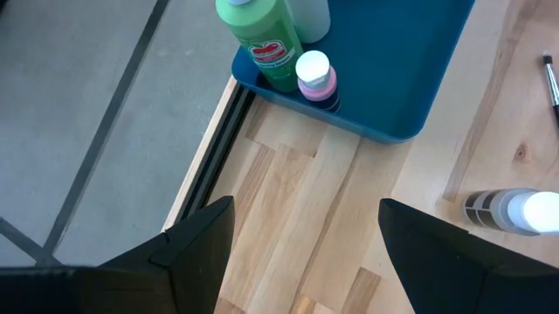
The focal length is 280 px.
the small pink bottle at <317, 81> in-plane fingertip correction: right by 0.7 inches; up by 1.5 inches
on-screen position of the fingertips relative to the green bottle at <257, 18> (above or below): below
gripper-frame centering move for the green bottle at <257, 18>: left by 1.1 inches; up by 3.2 inches
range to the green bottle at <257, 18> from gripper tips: 6.0 inches
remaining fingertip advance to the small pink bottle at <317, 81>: 5.2 inches
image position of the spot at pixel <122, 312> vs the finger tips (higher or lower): lower
